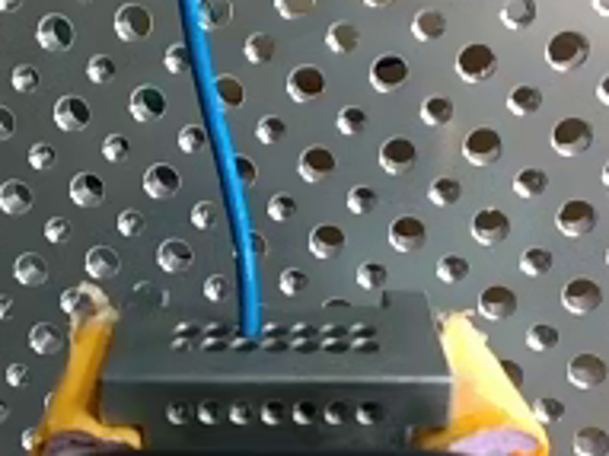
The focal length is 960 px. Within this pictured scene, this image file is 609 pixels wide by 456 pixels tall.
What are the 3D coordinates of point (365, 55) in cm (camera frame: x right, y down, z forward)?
(1.4, -4.1, 22.8)

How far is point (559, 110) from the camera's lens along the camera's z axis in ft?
0.746

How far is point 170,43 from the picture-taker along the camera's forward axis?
231 mm

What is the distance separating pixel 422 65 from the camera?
0.228 metres

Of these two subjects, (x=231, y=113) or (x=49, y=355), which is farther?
(x=49, y=355)

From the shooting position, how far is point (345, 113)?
23.7 centimetres

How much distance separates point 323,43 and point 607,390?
11.3cm

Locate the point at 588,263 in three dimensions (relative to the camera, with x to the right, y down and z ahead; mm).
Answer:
(69, 9, 238)

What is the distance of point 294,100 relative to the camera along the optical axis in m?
0.233

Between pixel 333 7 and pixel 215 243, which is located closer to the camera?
pixel 333 7

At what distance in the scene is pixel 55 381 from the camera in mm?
262

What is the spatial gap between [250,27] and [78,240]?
7.2 centimetres

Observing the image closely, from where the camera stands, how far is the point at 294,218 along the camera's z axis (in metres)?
0.242

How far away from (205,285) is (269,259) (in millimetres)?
19

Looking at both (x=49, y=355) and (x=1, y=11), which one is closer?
(x=1, y=11)

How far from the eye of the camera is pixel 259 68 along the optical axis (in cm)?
23.1

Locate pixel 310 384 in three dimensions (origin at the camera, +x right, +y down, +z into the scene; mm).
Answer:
(1, 17, 106)

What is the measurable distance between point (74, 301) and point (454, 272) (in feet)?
0.331

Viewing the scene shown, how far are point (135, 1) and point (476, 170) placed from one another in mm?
92

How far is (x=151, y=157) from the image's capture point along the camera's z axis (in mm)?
241
